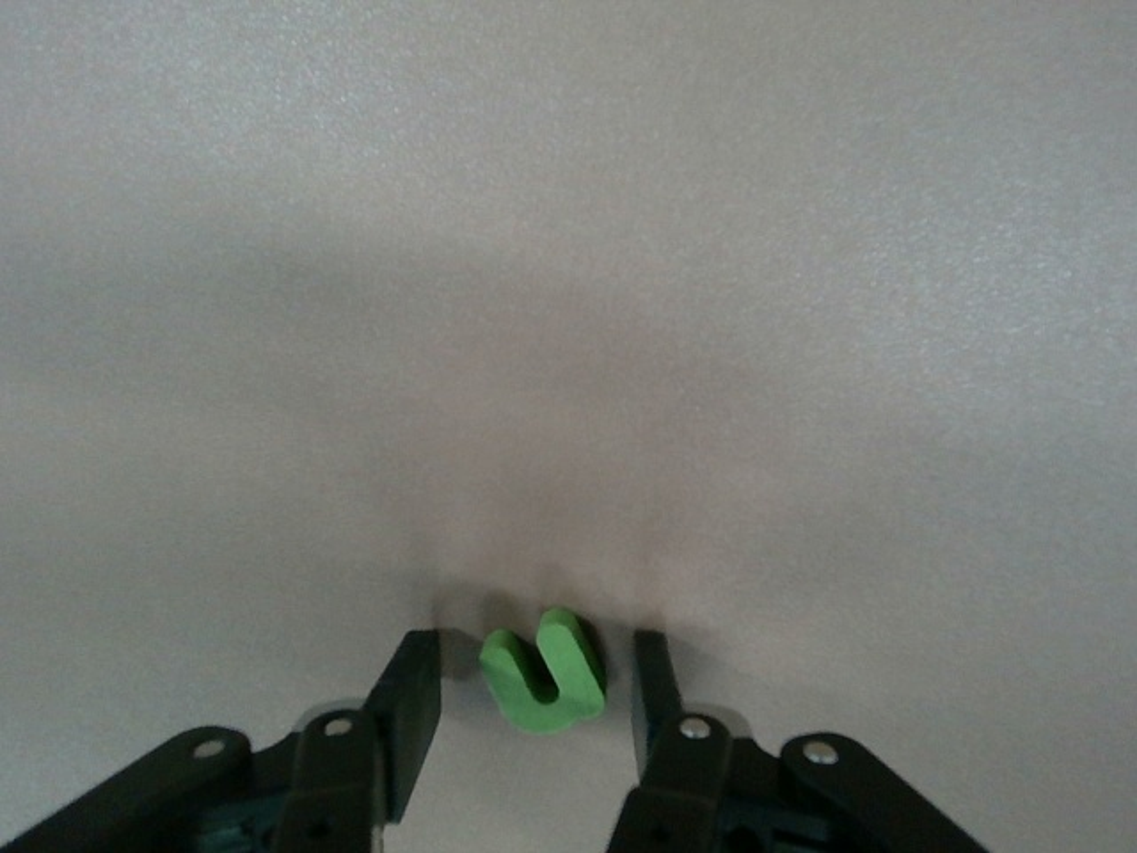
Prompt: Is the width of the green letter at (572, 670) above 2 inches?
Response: no

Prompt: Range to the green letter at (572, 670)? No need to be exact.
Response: about 6 inches

